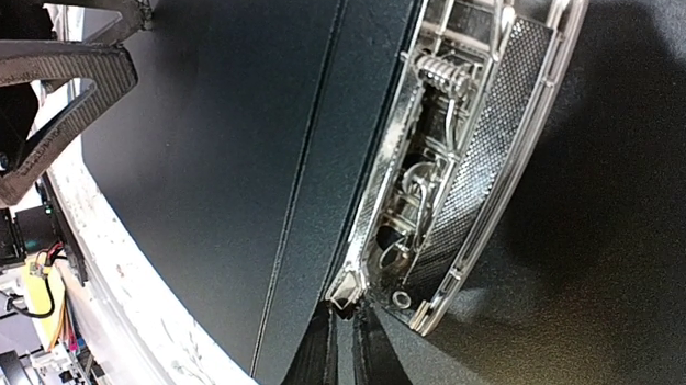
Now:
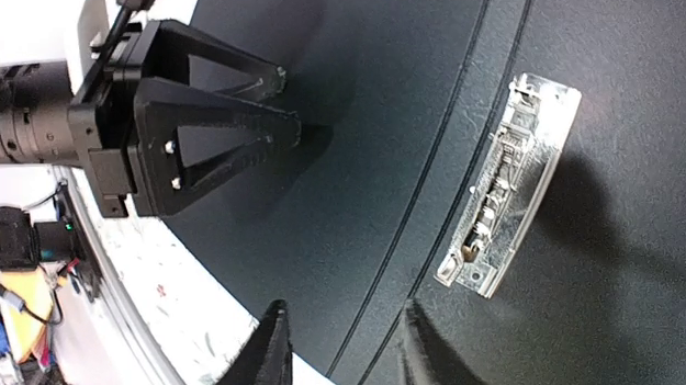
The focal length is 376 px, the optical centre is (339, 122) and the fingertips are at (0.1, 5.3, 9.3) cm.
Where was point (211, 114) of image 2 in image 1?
[12, 67]
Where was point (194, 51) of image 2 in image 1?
out of view
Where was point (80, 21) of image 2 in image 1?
out of view
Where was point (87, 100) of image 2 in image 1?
out of view
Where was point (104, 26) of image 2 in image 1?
out of view
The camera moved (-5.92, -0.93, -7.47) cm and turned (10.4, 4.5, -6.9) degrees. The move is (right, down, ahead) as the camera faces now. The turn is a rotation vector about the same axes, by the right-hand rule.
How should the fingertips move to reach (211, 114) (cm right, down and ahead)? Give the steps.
In image 1: (12, 67)
Lens distortion: too large to triangulate
Depth ≈ 15.1 cm
Right of the camera ≈ -5.4 cm
Down from the camera ≈ -0.3 cm
From the fingertips = (right, down, depth) - fingertips = (-5.4, -0.3, 15.1) - (0.1, 5.3, 9.3) = (-5.5, -5.6, 5.8) cm
Is that point where the fingertips would close? no
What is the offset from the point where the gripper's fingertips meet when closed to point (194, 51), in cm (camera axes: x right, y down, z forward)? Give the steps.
In image 1: out of view, so can't triangulate
Depth ≈ 19.5 cm
Right of the camera ≈ -8.0 cm
Down from the camera ≈ -4.0 cm
From the fingertips = (right, down, depth) - fingertips = (-8.0, -4.0, 19.5) - (0.1, 5.3, 9.3) = (-8.1, -9.3, 10.2) cm
Is that point where the fingertips would close? no
